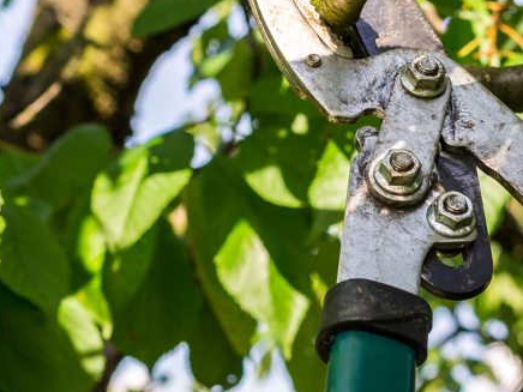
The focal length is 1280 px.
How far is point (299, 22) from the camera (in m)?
0.47
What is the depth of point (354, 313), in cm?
39.9
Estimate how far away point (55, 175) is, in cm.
81.6
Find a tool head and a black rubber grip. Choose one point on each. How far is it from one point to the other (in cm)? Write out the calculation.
Tool head: pixel (466, 106), depth ≈ 46.7 cm
Black rubber grip: pixel (374, 315), depth ≈ 39.9 cm
Difference in the image plane ≈ 7.2 cm
Depth difference = 46.7 − 39.9 = 6.8 cm
Distance = √(difference in the image plane² + depth difference²) = √(7.2² + 6.8²) = 9.9 cm
